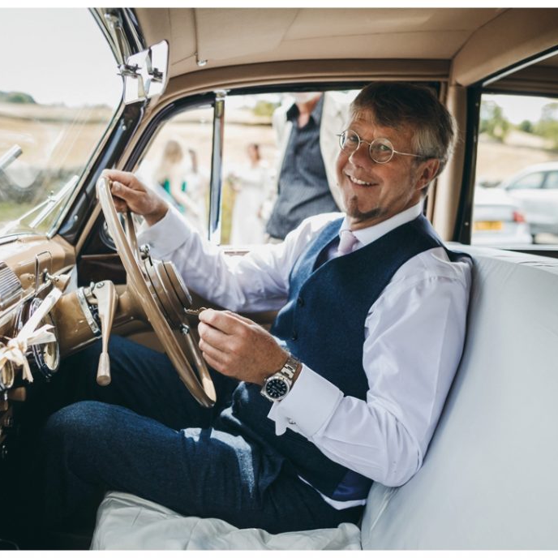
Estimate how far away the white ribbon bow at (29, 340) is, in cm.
115.0
